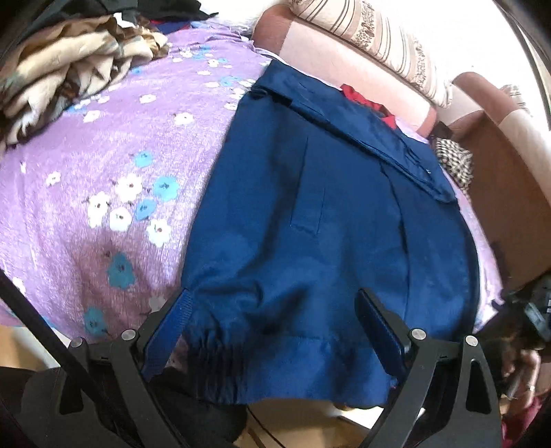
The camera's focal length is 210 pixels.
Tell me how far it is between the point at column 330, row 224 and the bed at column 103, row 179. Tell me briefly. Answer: Somewhere around 0.198 m.
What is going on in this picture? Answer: A dark piece of clothing is spread over a bed with flowery bedding, with black gripper fingers in front and pillows at the far end.
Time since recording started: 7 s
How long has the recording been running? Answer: 7 seconds
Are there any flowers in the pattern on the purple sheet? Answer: Yes, there are.
